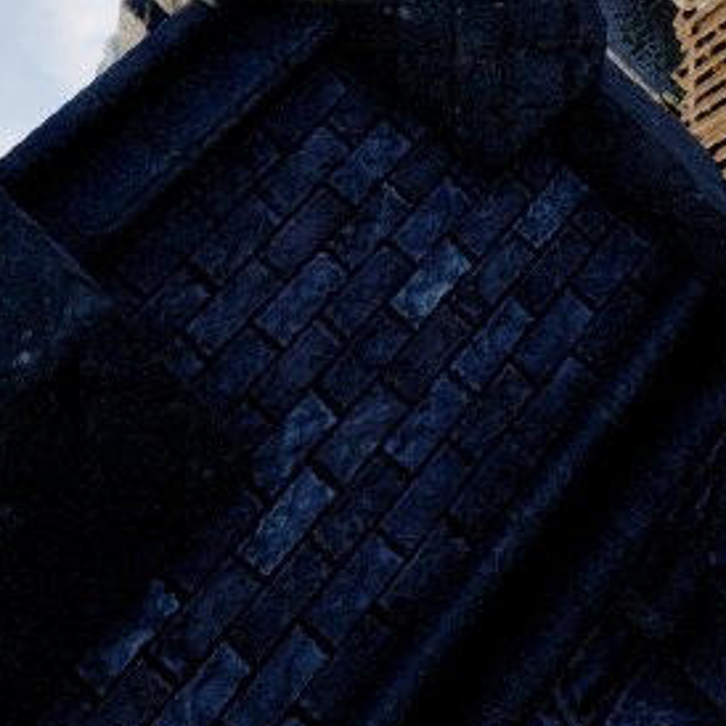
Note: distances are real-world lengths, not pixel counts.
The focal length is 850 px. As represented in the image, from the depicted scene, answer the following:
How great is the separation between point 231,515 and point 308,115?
4.60ft

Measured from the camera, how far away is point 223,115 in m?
2.83

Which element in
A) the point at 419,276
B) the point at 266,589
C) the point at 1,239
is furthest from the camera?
the point at 419,276

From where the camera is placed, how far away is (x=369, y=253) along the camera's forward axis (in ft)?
9.98

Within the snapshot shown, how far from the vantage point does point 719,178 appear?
11.8 feet

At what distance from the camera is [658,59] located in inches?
2025

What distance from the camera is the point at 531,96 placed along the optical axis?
2.97 meters

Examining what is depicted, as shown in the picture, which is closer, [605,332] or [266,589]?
[266,589]

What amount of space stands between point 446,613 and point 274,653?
1.84 ft

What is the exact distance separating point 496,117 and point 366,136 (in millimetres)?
480

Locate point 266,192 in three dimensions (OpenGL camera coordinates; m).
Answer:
(-0.35, 0.62, -2.95)

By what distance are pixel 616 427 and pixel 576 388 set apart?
7.2 inches

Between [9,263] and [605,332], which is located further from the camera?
[605,332]

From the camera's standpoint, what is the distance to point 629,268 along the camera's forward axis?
10.9 feet

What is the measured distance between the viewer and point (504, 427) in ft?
10.3

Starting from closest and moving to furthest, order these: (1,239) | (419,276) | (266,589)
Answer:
(1,239), (266,589), (419,276)

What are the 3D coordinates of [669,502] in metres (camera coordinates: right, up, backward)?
(1.09, -0.45, -3.37)

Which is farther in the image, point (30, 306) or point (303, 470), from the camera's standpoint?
point (303, 470)

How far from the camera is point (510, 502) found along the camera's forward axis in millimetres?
3126

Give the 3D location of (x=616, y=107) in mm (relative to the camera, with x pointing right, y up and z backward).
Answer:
(954, 975, -3156)

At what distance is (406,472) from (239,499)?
1.87ft

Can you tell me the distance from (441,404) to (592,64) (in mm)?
1294

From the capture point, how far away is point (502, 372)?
3.15 metres
